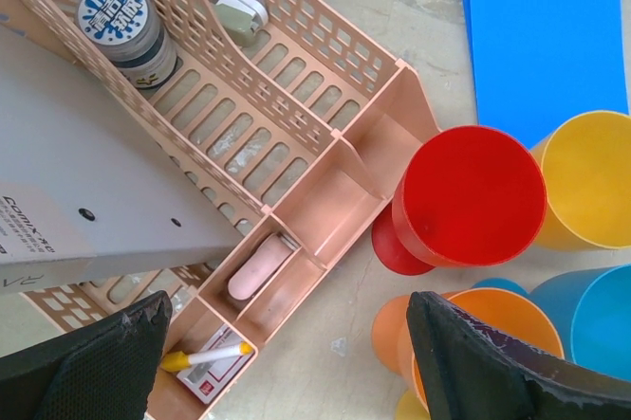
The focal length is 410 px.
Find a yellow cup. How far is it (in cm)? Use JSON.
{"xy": [604, 158], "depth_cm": 27.1}
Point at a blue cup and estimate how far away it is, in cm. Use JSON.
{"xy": [627, 313], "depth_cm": 26.5}
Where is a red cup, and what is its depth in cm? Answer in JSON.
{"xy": [462, 217], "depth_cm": 29.7}
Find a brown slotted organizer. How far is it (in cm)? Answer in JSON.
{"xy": [291, 122], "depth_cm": 36.6}
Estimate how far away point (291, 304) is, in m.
0.356
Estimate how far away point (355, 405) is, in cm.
37.0
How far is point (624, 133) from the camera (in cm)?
25.0
